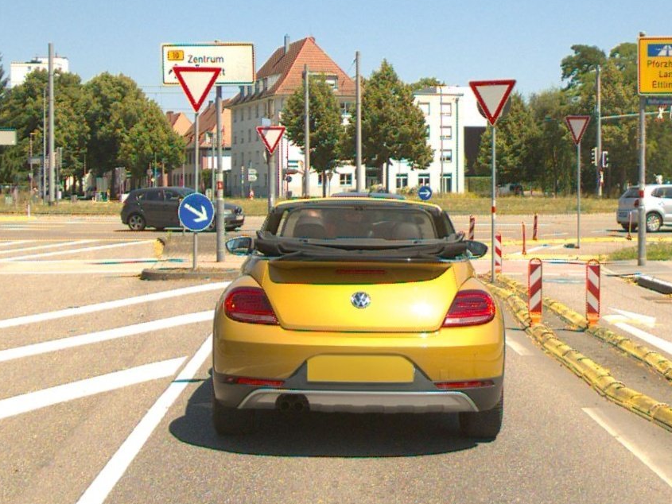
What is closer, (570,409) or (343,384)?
(343,384)

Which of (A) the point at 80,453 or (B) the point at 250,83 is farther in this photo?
(B) the point at 250,83

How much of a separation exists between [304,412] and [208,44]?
739 inches

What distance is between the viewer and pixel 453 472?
708 centimetres

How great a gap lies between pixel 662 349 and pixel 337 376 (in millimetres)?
6096

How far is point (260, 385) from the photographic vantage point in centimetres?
722

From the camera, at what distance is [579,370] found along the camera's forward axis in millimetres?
10987

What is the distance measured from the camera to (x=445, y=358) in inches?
281

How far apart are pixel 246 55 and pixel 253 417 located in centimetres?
1877

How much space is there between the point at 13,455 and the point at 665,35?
67.2ft

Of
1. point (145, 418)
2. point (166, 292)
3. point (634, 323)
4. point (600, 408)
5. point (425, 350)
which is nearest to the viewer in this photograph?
point (425, 350)

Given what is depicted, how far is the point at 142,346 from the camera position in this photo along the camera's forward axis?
492 inches

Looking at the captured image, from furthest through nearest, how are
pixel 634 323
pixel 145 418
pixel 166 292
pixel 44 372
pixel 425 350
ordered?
pixel 166 292
pixel 634 323
pixel 44 372
pixel 145 418
pixel 425 350

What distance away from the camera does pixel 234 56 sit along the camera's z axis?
2538 cm

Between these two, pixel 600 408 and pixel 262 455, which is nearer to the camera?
pixel 262 455

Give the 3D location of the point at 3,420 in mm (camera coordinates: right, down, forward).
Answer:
(-2186, 1054, 8602)

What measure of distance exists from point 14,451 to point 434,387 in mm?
2457

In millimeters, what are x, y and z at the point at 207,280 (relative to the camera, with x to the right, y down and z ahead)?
(-2054, 429, 20741)

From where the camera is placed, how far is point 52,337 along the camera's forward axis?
13.6 meters

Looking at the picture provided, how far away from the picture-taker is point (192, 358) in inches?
457

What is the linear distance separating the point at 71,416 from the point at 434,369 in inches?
109

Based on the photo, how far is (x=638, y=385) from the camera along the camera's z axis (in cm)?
1020

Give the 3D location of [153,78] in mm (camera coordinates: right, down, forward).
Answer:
(-3573, -3231, 25060)
